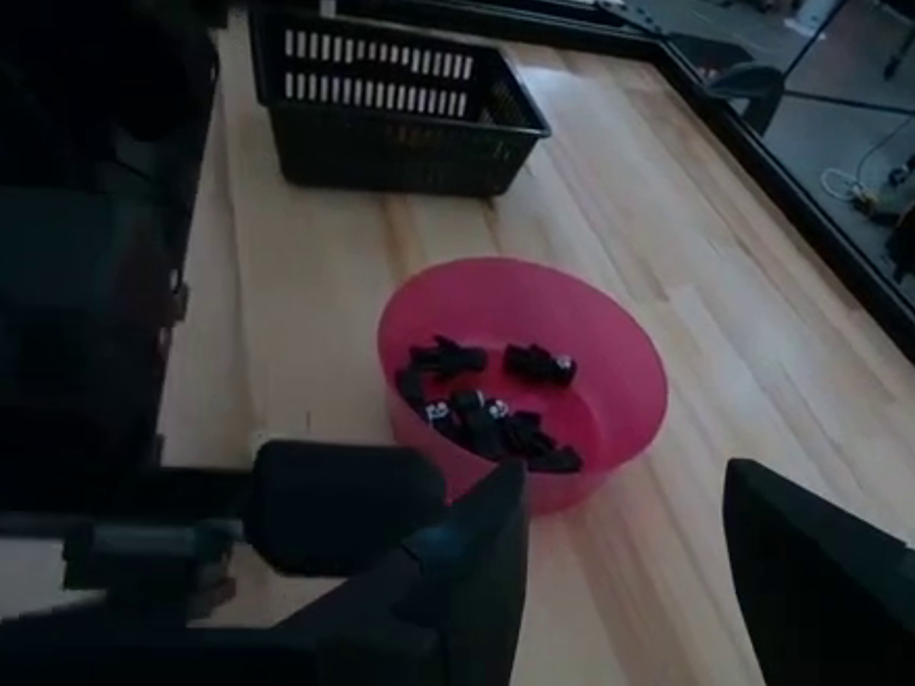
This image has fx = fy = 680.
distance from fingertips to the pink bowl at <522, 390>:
21.1 cm
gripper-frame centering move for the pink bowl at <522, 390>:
2.9 cm left, 6.5 cm down
